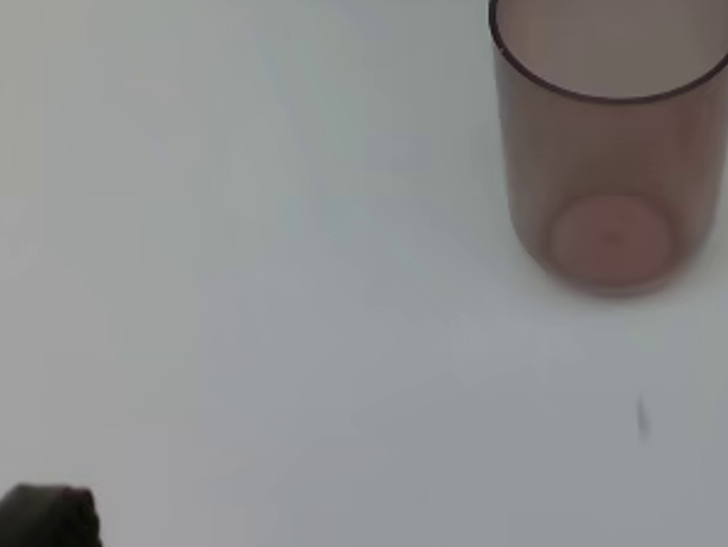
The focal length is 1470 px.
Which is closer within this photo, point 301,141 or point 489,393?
point 489,393

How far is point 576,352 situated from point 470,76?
0.396 feet

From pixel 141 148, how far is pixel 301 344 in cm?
10.1

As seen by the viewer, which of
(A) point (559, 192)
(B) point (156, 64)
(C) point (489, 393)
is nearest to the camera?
(A) point (559, 192)

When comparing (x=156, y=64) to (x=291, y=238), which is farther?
(x=156, y=64)

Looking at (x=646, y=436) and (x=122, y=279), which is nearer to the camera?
(x=646, y=436)

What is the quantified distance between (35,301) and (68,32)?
0.391ft

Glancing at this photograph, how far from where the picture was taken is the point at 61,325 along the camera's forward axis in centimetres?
47.1

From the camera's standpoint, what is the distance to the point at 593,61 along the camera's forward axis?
1.394 ft

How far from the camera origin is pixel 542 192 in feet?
1.377

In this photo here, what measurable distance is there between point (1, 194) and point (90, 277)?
50 mm

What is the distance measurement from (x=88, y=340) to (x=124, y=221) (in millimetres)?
46

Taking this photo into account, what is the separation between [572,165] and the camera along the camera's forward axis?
1.303ft

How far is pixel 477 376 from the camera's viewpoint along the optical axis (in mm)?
443

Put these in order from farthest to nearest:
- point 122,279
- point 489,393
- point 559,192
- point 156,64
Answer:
1. point 156,64
2. point 122,279
3. point 489,393
4. point 559,192

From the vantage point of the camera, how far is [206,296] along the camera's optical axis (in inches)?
18.58

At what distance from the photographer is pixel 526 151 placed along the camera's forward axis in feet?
1.349

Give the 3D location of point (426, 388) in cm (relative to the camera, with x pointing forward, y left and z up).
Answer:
(44.3, -1.9, -3.4)

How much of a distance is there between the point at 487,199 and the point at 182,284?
101 mm

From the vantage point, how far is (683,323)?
446 millimetres

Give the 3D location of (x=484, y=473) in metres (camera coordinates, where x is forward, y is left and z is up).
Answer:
(0.424, -0.035, -0.057)

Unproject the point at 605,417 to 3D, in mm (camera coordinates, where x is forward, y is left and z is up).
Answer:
(430, -70, -42)

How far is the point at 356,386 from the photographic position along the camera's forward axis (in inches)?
17.57
